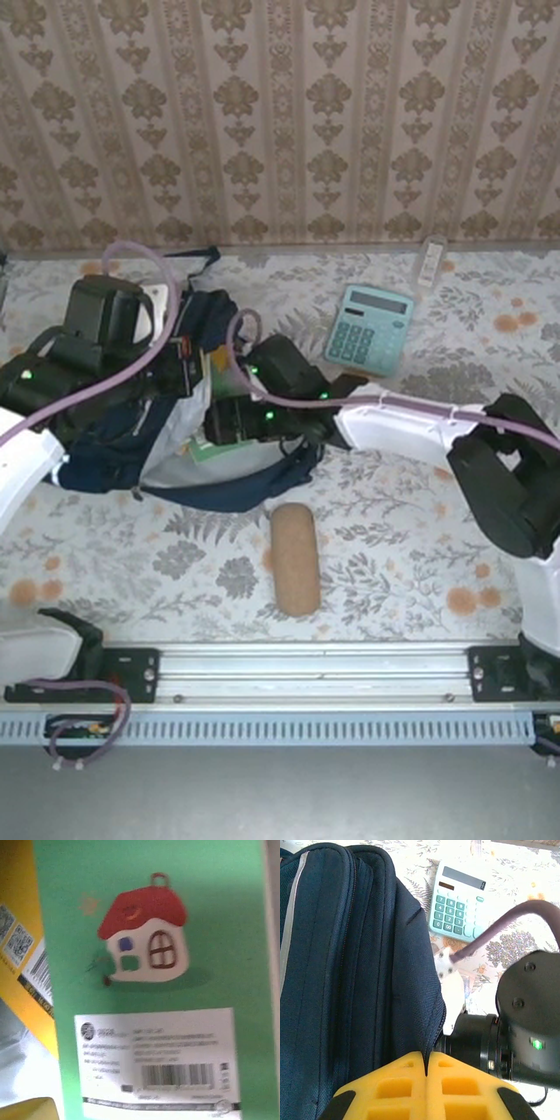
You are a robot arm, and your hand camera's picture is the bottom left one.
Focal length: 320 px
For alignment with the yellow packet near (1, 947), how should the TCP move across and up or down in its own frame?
Left 3.7 inches, up 0.8 inches.
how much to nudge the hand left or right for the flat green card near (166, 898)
Left 0.3 inches.
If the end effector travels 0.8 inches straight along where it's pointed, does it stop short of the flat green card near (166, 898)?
Yep.
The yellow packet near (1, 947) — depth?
6.4 inches.
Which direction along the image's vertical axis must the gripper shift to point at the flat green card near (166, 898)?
Up.
